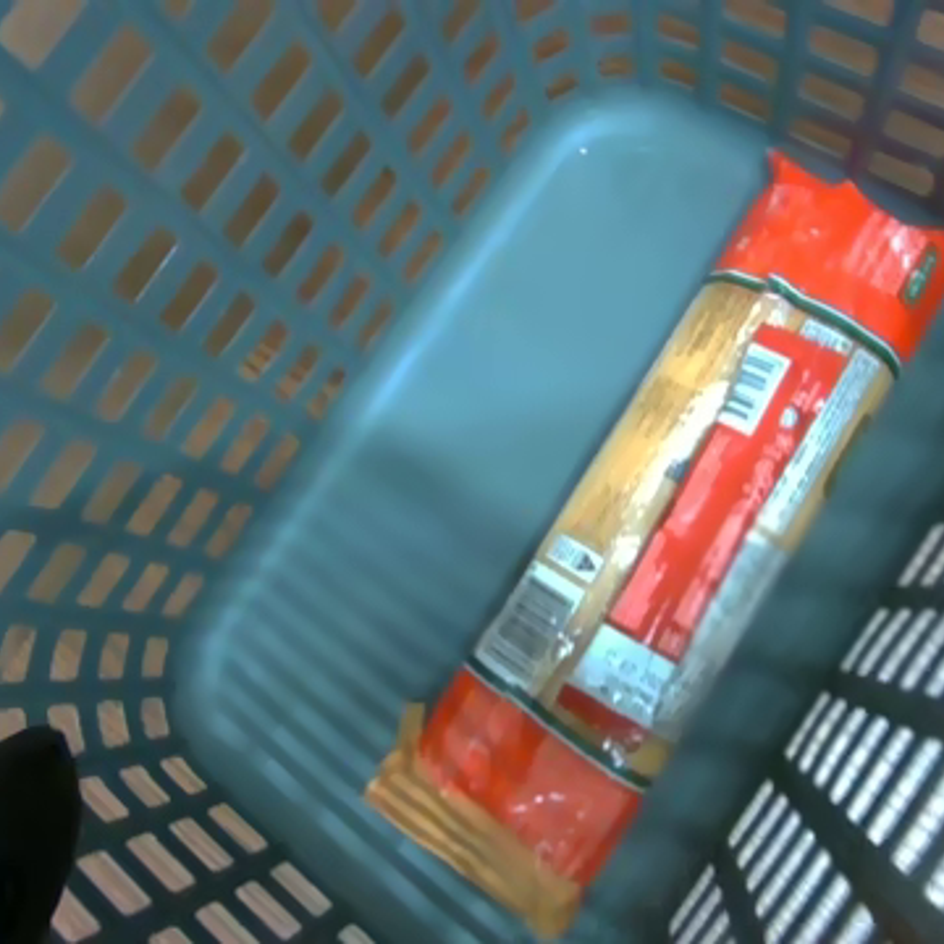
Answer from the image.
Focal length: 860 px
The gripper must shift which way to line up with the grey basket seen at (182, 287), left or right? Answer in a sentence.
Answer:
Horizontally, the grey basket seen at (182, 287) is offset from the gripper to the left.
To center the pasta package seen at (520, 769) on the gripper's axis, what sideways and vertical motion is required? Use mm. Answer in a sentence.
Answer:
The alignment correction needed for the pasta package seen at (520, 769) in the gripper's frame is 3 millimetres to the right and 161 millimetres down.
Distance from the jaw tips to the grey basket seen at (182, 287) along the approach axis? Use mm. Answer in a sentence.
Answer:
The approach-axis offset between the TCP and the grey basket seen at (182, 287) is 205 millimetres.
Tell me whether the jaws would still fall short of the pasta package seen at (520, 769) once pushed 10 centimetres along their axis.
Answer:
yes
